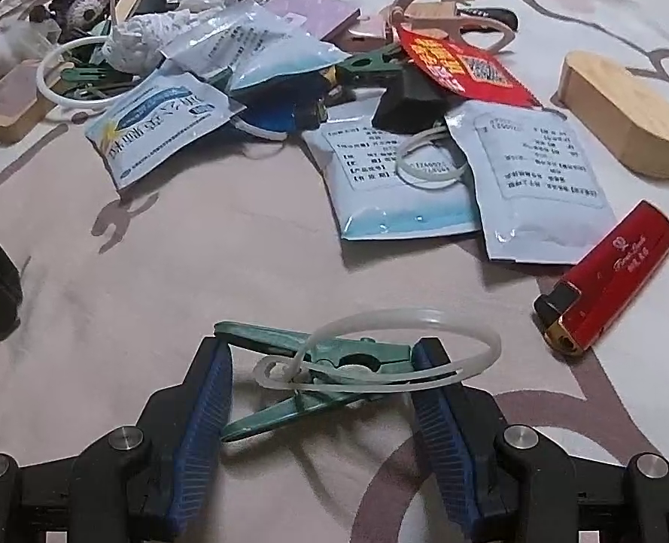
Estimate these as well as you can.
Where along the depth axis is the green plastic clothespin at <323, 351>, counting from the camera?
It's roughly 11.6cm from the lens.
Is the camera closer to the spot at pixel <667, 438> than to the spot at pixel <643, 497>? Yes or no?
no
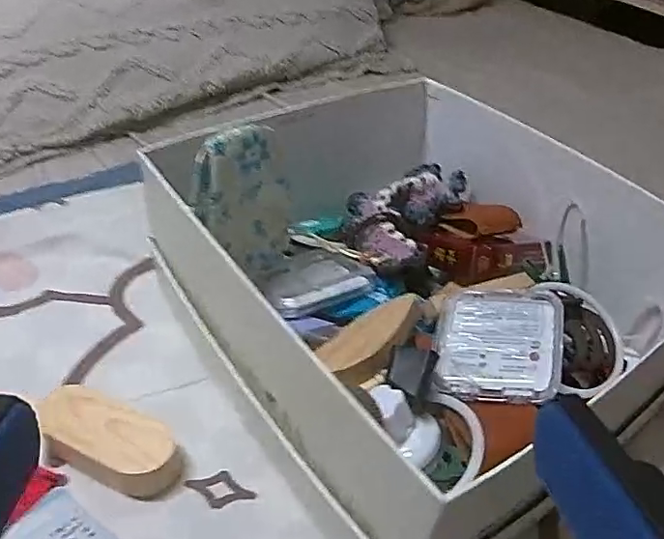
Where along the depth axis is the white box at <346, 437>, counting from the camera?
It's roughly 23.5cm from the lens.
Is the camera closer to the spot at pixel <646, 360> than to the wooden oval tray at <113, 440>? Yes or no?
yes
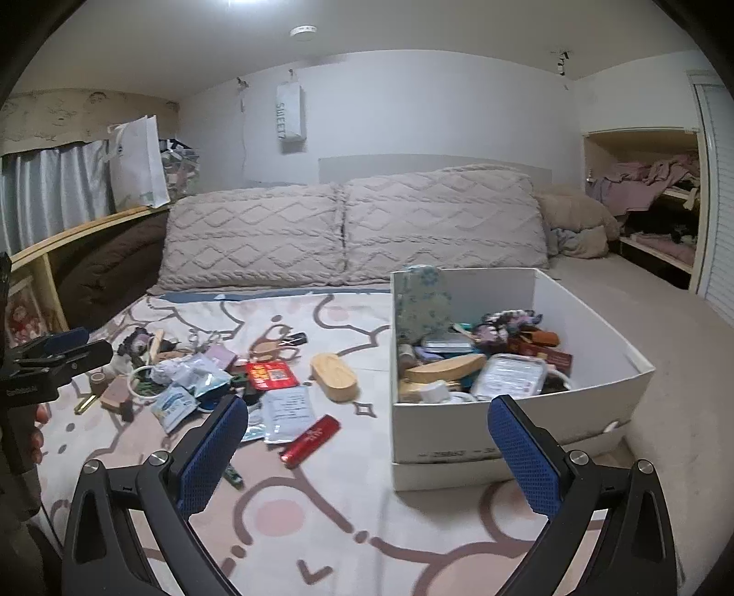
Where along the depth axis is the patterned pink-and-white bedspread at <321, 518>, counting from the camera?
It's roughly 20.2cm from the lens.
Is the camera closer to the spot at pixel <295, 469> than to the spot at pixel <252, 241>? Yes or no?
yes
